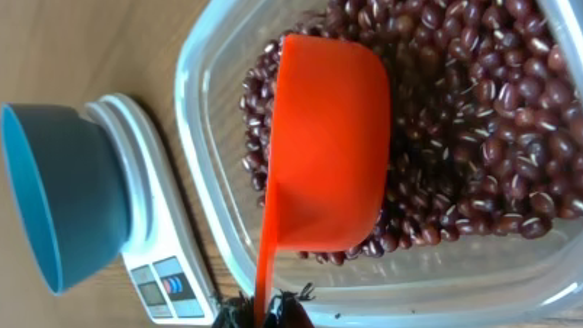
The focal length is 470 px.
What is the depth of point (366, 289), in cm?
14.8
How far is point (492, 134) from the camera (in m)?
0.132
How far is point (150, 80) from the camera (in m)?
0.398
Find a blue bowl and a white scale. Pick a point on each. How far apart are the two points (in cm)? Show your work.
Blue bowl: pixel (58, 154), depth ≈ 34.4 cm
White scale: pixel (161, 260), depth ≈ 40.6 cm
Gap in the image plane ≈ 11.0 cm
Depth gap = 40.6 - 34.4 = 6.2 cm
Distance = √(gap in the image plane² + depth gap²) = √(11.0² + 6.2²) = 12.6 cm
